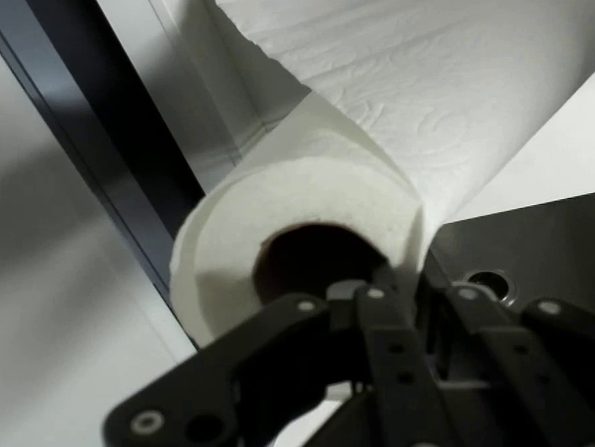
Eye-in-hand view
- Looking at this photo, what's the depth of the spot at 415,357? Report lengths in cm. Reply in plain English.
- Seen from the camera, the spot at 415,357 lies at a depth of 9.4 cm.
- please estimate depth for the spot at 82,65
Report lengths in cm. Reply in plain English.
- The distance from the camera to the spot at 82,65 comes out to 82.4 cm.
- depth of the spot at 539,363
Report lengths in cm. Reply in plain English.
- The depth of the spot at 539,363 is 9.3 cm.
